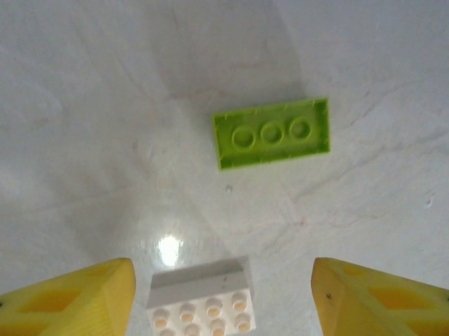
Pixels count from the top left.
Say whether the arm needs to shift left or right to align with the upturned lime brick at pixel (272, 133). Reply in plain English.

Compared with the jaws, the upturned lime brick at pixel (272, 133) is off to the right.

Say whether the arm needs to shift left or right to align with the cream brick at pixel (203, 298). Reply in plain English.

Compared with the jaws, the cream brick at pixel (203, 298) is off to the left.

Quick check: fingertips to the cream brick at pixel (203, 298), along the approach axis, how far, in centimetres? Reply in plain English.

Only counting the approach direction, the cream brick at pixel (203, 298) is forward of the fingertip plane by 4.6 cm.

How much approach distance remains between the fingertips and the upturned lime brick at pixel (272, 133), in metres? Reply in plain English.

For the fingertips to be even with the upturned lime brick at pixel (272, 133), the arm must advance 0.079 m.

